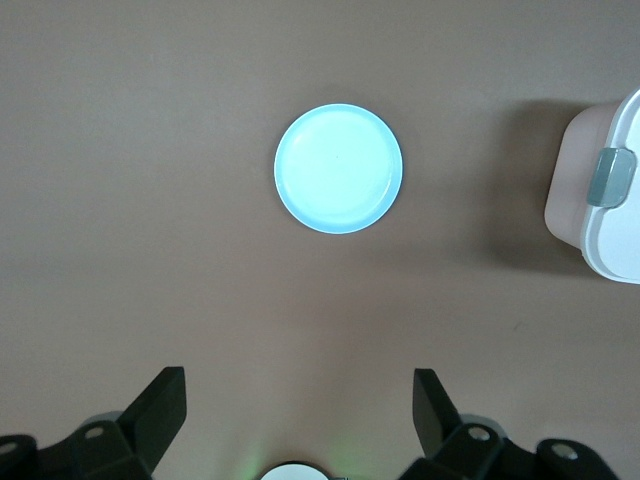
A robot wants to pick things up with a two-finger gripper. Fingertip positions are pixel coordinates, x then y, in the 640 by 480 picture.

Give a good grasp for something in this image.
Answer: [[316, 104], [332, 166]]

